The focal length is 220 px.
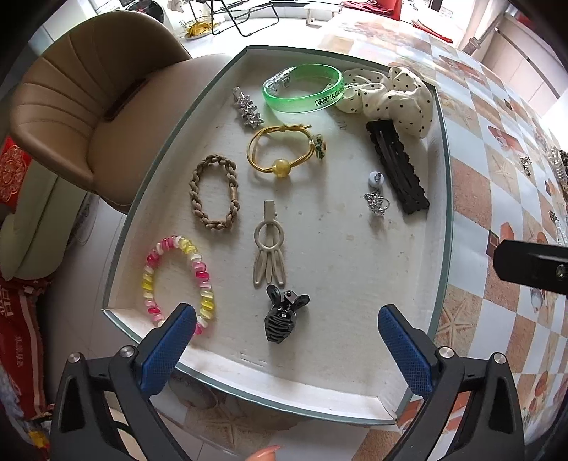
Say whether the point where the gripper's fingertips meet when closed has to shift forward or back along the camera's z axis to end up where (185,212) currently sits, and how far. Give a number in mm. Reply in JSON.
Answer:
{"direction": "forward", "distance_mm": 25}

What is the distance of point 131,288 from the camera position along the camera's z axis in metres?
0.134

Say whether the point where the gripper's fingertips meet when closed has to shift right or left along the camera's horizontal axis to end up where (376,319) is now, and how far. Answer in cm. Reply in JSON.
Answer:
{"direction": "right", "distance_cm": 6.0}

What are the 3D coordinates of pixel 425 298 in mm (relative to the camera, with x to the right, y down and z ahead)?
(90, 36, 118)

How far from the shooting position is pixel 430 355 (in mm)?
63

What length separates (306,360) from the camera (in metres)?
0.128

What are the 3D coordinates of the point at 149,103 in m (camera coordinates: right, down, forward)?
(-0.330, -0.338, 0.372)

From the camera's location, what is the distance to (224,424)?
0.116m

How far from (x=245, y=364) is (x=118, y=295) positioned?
0.345 feet

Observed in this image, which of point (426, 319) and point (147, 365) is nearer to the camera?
point (147, 365)

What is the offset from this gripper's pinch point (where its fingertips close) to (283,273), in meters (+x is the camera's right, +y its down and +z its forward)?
(-0.002, -0.015, 0.009)

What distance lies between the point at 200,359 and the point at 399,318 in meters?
0.121

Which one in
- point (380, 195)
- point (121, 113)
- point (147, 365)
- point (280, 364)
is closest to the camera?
point (147, 365)

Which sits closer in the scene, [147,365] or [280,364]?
[147,365]

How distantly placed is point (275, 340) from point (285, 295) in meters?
0.031

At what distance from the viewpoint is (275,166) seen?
0.148m

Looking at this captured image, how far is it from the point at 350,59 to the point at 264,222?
190 millimetres

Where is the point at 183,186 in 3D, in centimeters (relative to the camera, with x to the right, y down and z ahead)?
(-8.4, -4.5, 16.0)

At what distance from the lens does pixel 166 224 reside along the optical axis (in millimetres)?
153

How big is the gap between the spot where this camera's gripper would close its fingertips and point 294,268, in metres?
0.022

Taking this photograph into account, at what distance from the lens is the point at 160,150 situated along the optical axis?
5.36 inches

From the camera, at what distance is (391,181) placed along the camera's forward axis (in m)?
0.150

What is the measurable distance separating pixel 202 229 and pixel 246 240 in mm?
35

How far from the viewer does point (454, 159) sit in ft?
0.524

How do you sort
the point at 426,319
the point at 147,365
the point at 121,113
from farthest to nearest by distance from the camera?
the point at 121,113, the point at 426,319, the point at 147,365

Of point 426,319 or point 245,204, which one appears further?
point 245,204

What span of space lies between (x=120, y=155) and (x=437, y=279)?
54.4cm
